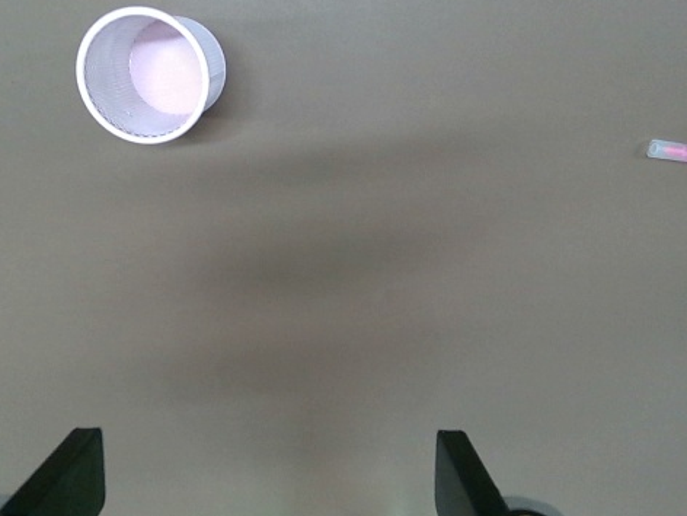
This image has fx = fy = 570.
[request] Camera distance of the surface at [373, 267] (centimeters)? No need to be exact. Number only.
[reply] 54
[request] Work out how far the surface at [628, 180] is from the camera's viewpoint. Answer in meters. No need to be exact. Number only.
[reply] 0.51
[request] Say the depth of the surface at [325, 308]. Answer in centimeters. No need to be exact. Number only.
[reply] 55
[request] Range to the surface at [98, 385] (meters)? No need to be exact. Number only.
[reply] 0.58
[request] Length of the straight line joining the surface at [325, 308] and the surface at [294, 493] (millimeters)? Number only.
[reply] 234
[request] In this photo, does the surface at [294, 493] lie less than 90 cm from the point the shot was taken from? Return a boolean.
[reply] true
